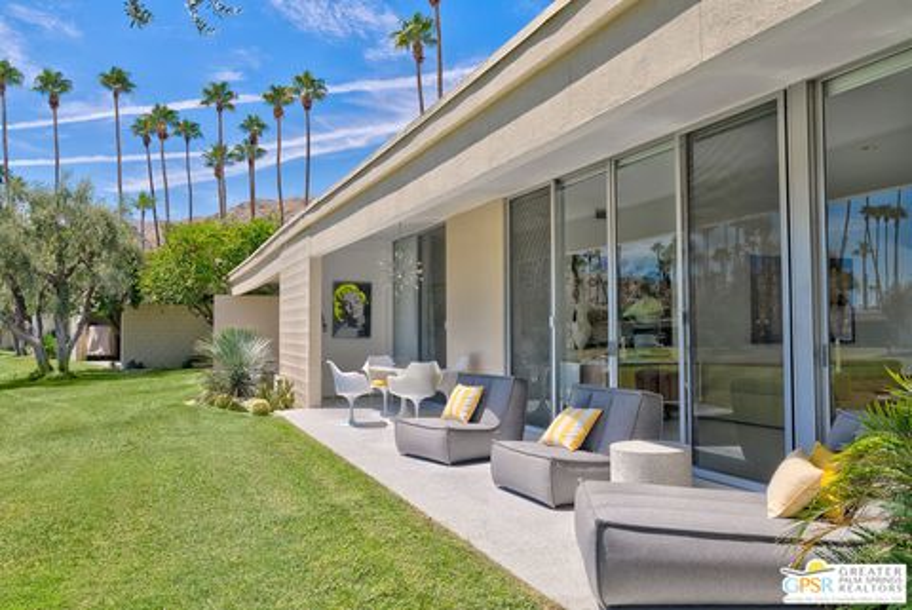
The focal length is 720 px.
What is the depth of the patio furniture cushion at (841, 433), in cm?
379.8
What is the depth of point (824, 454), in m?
3.635
